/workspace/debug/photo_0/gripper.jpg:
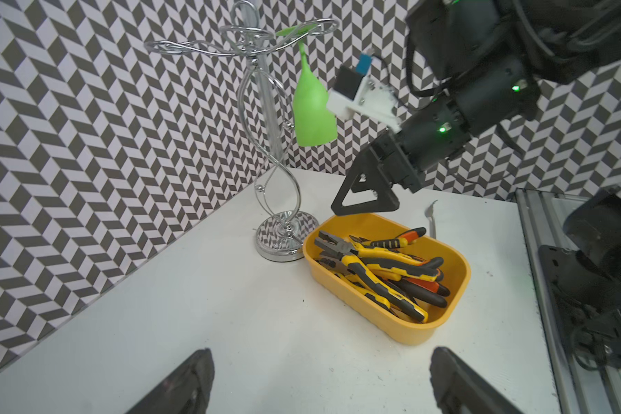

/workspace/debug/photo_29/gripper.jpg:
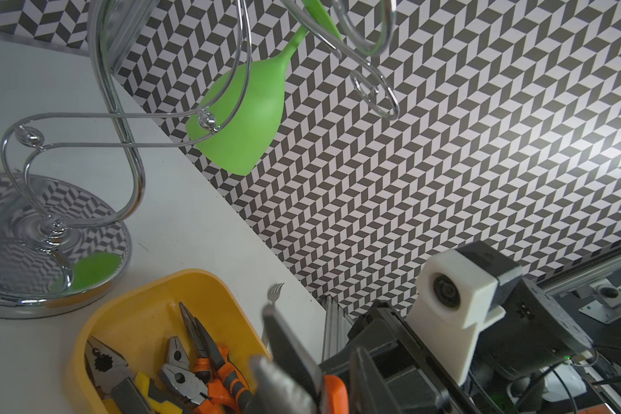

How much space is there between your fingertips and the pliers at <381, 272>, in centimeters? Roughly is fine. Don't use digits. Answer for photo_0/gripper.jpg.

twenty-seven centimetres

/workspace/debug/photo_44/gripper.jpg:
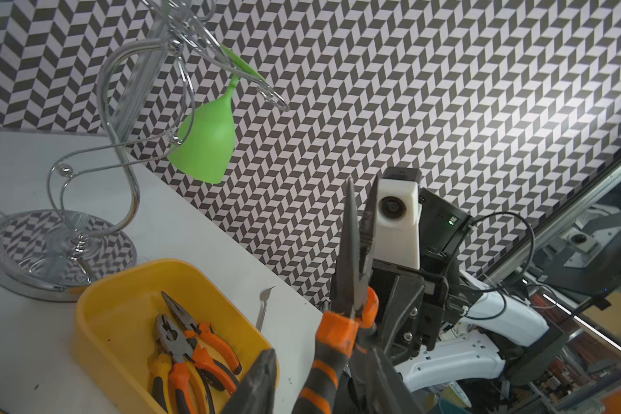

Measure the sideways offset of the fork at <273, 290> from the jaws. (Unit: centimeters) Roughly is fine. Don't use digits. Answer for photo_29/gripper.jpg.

left seven centimetres

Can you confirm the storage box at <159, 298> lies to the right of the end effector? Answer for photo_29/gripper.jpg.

no

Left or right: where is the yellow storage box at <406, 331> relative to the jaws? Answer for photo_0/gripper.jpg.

right

